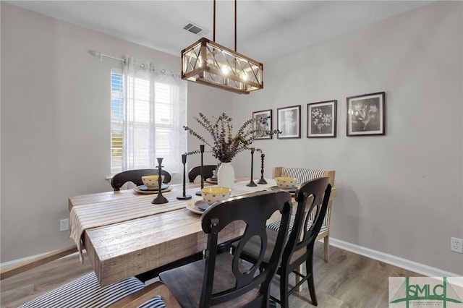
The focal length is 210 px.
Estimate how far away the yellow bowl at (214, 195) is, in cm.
121.0
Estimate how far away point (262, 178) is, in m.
2.152
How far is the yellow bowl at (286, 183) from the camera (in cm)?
182.2
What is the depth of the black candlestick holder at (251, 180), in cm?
200.6
